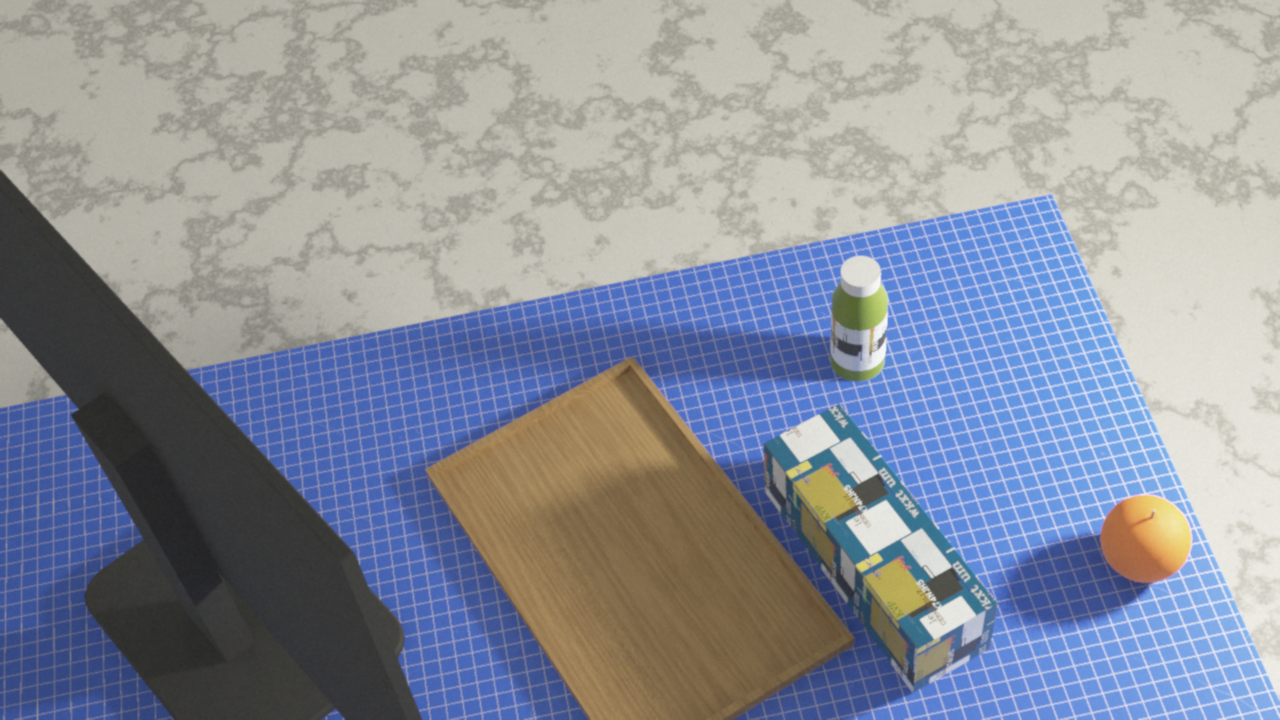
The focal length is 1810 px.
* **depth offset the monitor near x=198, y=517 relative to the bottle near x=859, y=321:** -0.7ft
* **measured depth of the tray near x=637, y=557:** 4.5ft
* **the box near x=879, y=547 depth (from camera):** 4.2ft
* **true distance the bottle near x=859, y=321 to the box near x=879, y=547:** 0.6ft
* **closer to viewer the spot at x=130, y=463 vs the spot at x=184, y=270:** The spot at x=130, y=463
